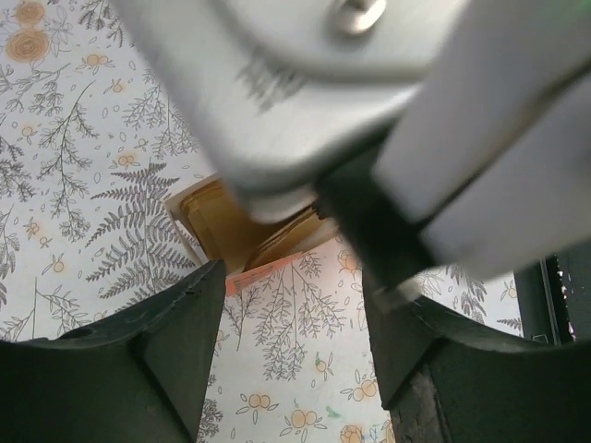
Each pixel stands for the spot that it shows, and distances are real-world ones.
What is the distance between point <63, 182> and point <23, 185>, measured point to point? 3.3 cm
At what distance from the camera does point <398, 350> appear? 9.9 cm
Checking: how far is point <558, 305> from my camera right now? 32.4 cm
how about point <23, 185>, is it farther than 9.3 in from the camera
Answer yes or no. Yes
